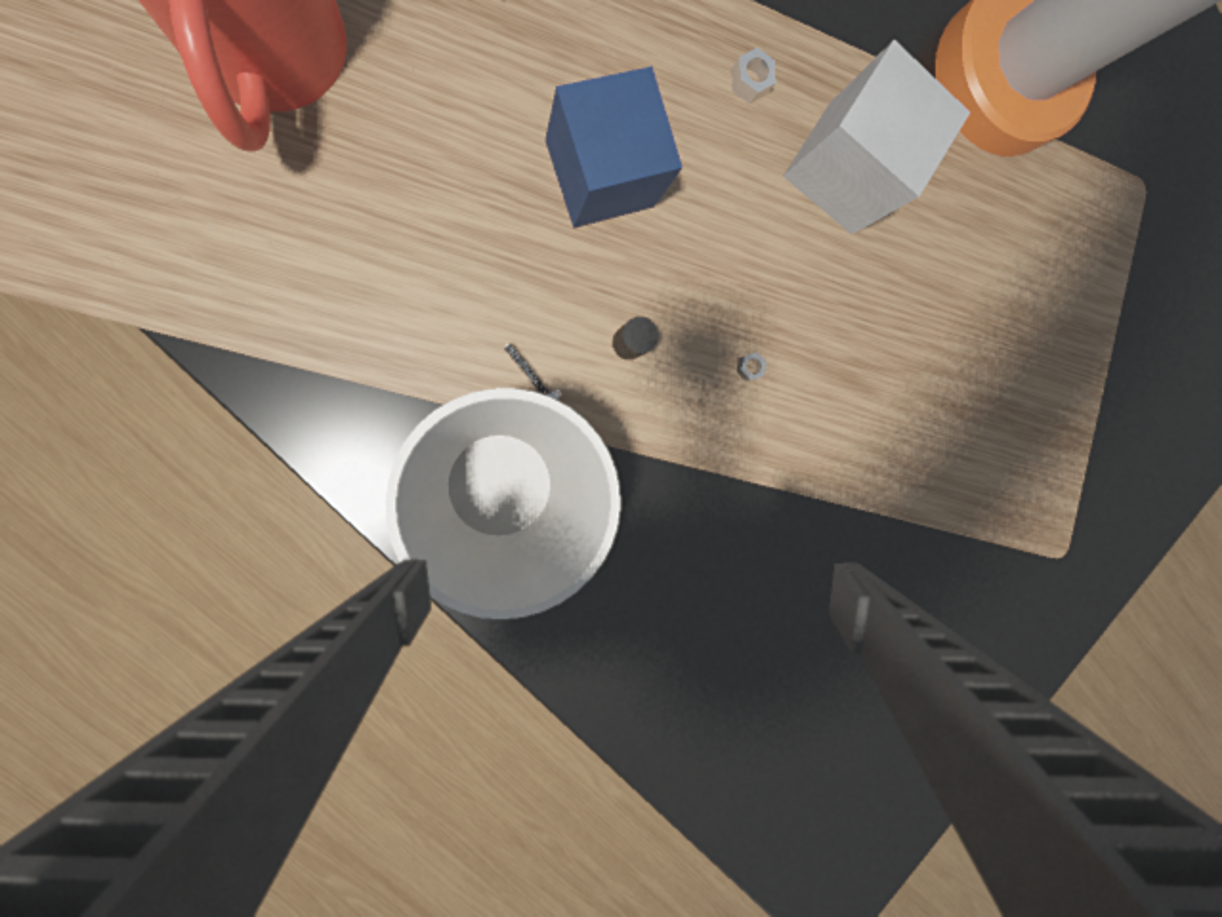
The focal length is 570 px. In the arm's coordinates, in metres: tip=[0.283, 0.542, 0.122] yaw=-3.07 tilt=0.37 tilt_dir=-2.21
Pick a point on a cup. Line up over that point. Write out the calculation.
Cup: pixel (503, 503)
Where the gripper would land: (597, 556)
Offset right in the image: about -0.029 m
Offset up in the image: about 0.010 m
Image right, in the arm's axes = (cos(yaw), sin(yaw)) = (cos(-3.07), sin(-3.07)) = (-0.997, -0.072)
Image up, in the arm's axes = (-sin(yaw), cos(yaw)) = (0.072, -0.997)
Move = offset right * image right + offset up * image up = -0.029 * (-0.997, -0.072) + 0.010 * (0.072, -0.997) = (0.030, -0.008) m
New position = tip + move = (0.283, 0.542) + (0.030, -0.008) = (0.313, 0.534) m
Length of the move = sqrt(0.030^2 + (-0.008)^2) = 0.031 m
Lined up before the move (within 0.02 m)? 0.031 >= 0.02, so no
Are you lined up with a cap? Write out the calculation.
Cap: pixel (634, 339)
Where the gripper would land: (597, 556)
Offset right in the image: about 0.030 m
Offset up in the image: about 0.086 m
Image right, in the arm's axes = (cos(yaw), sin(yaw)) = (cos(-3.07), sin(-3.07)) = (-0.997, -0.072)
Image up, in the arm's axes = (-sin(yaw), cos(yaw)) = (0.072, -0.997)
Move = offset right * image right + offset up * image up = 0.030 * (-0.997, -0.072) + 0.086 * (0.072, -0.997) = (-0.024, -0.088) m
New position = tip + move = (0.283, 0.542) + (-0.024, -0.088) = (0.259, 0.454) m
Length of the move = sqrt((-0.024)^2 + (-0.088)^2) = 0.091 m
Lined up (within 0.02 m)? 0.091 >= 0.02, so no
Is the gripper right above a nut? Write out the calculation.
Nut: pixel (757, 362)
Where the gripper would land: (597, 556)
Offset right in the image: about 0.101 m
Offset up in the image: about 0.081 m
Image right, in the arm's axes = (cos(yaw), sin(yaw)) = (cos(-3.07), sin(-3.07)) = (-0.997, -0.072)
Image up, in the arm's axes = (-sin(yaw), cos(yaw)) = (0.072, -0.997)
Move = offset right * image right + offset up * image up = 0.101 * (-0.997, -0.072) + 0.081 * (0.072, -0.997) = (-0.095, -0.088) m
New position = tip + move = (0.283, 0.542) + (-0.095, -0.088) = (0.188, 0.454) m
Length of the move = sqrt((-0.095)^2 + (-0.088)^2) = 0.129 m
Lined up (within 0.02 m)? 0.129 >= 0.02, so no
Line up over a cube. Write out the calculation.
Cube: pixel (877, 142)
Where the gripper would land: (597, 556)
Offset right in the image: about 0.136 m
Offset up in the image: about 0.175 m
Image right, in the arm's axes = (cos(yaw), sin(yaw)) = (cos(-3.07), sin(-3.07)) = (-0.997, -0.072)
Image up, in the arm's axes = (-sin(yaw), cos(yaw)) = (0.072, -0.997)
Move = offset right * image right + offset up * image up = 0.136 * (-0.997, -0.072) + 0.175 * (0.072, -0.997) = (-0.123, -0.184) m
New position = tip + move = (0.283, 0.542) + (-0.123, -0.184) = (0.160, 0.358) m
Length of the move = sqrt((-0.123)^2 + (-0.184)^2) = 0.221 m
Lined up before the move (within 0.02 m)? 0.221 >= 0.02, so no
